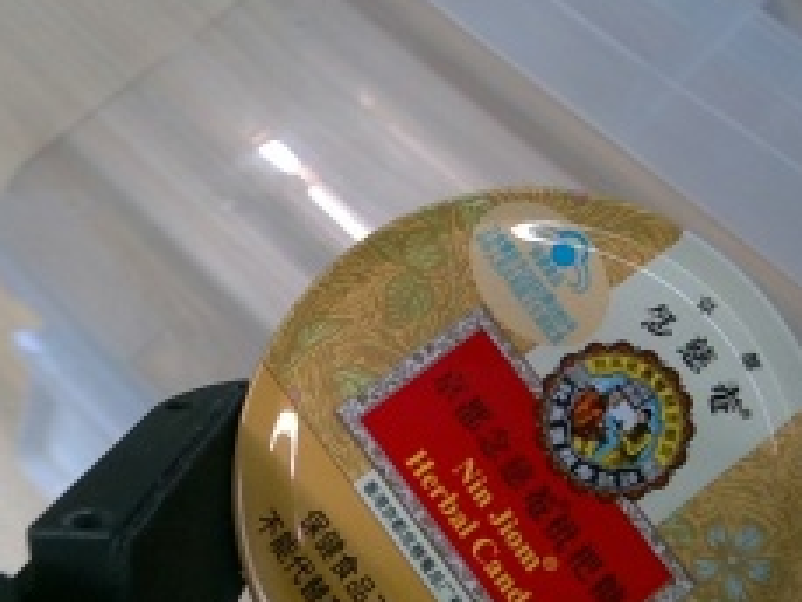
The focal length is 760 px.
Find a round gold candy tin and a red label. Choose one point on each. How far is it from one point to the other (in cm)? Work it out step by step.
Round gold candy tin: pixel (537, 502), depth ≈ 7.3 cm
Red label: pixel (558, 554), depth ≈ 7.3 cm
Difference across the image ≈ 0.5 cm
Depth difference = 7.3 − 7.3 = 0.0 cm
Distance = √(difference across the image² + depth difference²) = √(0.5² + 0.0²) = 0.5 cm
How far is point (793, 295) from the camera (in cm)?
29.6
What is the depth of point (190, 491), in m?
0.073
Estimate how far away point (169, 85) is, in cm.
31.5
